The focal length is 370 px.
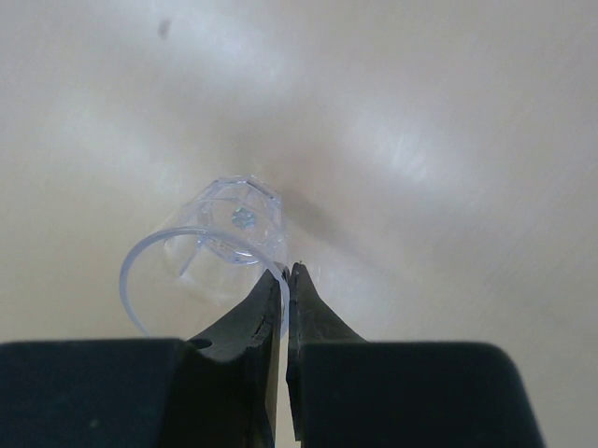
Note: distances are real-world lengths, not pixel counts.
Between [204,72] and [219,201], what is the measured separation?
0.270ft

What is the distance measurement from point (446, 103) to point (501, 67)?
37mm

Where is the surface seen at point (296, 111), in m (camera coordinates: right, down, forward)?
(-0.003, -0.073, 0.235)

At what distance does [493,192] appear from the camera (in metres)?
0.24

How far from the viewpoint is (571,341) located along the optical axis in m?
0.26

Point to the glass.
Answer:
(220, 247)

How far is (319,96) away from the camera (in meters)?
0.23

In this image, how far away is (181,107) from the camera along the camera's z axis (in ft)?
0.79

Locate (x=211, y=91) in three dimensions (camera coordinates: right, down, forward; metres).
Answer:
(-0.057, -0.087, 0.236)

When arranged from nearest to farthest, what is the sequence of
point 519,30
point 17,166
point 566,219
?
point 519,30, point 566,219, point 17,166

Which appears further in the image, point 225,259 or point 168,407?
point 225,259

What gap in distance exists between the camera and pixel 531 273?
24.8cm

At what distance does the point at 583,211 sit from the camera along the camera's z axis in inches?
9.26

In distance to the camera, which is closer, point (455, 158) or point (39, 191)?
point (455, 158)

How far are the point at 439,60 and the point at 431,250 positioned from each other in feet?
0.40

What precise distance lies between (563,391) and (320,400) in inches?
12.66

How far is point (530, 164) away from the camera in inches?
9.10

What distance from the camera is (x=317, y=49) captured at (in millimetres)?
225
